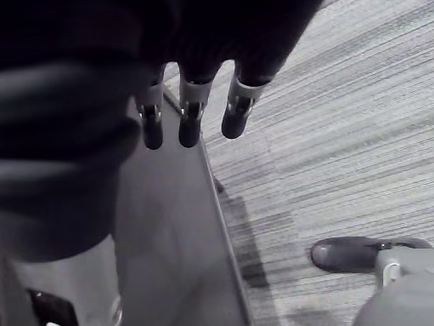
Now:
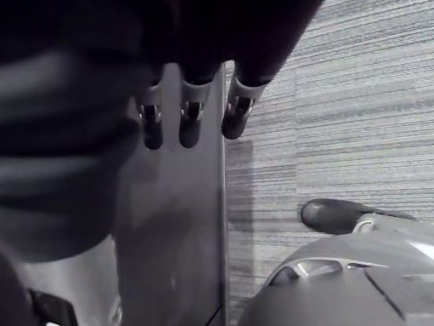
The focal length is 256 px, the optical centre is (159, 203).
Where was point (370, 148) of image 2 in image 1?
[355, 183]
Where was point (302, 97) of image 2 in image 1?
[277, 150]
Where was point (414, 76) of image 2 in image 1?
[372, 114]
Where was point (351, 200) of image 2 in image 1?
[354, 235]
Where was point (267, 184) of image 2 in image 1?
[269, 234]
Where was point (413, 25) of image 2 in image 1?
[355, 74]
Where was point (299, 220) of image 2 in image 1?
[311, 265]
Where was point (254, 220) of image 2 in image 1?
[266, 273]
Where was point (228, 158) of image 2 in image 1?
[225, 216]
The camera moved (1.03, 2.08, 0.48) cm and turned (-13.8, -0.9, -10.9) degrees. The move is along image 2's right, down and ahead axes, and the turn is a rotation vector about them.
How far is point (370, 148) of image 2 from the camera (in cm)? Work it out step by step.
Same point in image 1: (355, 183)
Lens distortion: small
Without the rotation = (355, 183) rotated by (13.8, 0.9, 10.9) degrees = (374, 159)
Disparity in y = 159 - 148 = 11 px
Pixels from centre = 159 - 203 = -44 px
Depth = (focal length · move down - pixels from centre · move ahead) / disparity = (256 · 2.08 - (-44) · 0.48) / 11 = (532.48 - (-21.12)) / 11 = 553.6 / 11 = 50.3 cm
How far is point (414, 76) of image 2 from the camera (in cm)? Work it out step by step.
Same point in image 1: (372, 114)
Lens distortion: too large to triangulate
Estimated depth ≈ 47.1 cm
